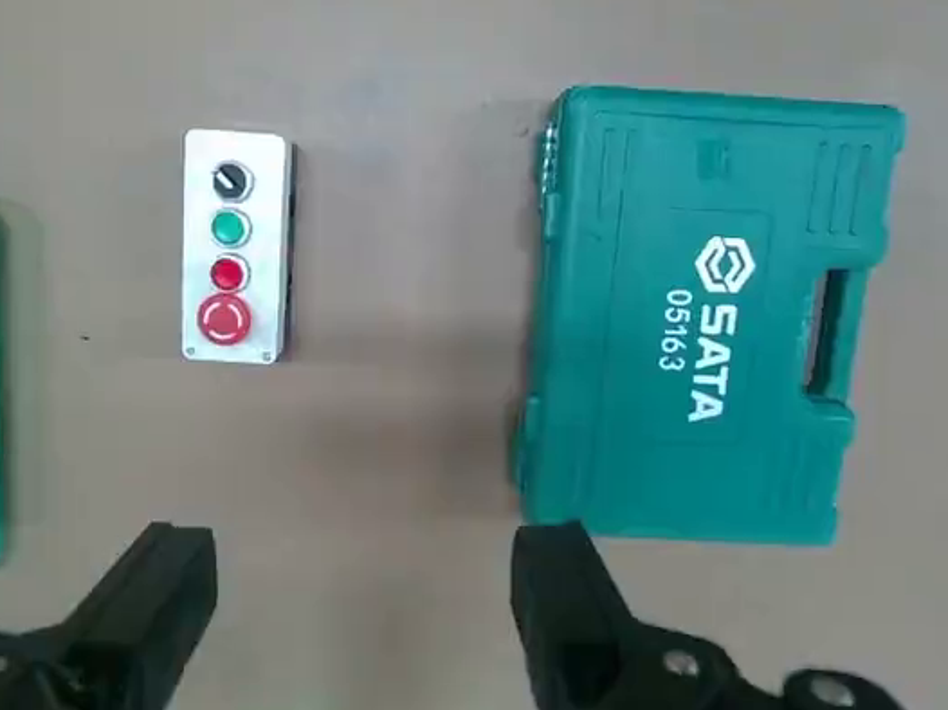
Prompt: distance from camera to the red emergency stop button @ (224, 314)?
Response: Roughly 20 inches

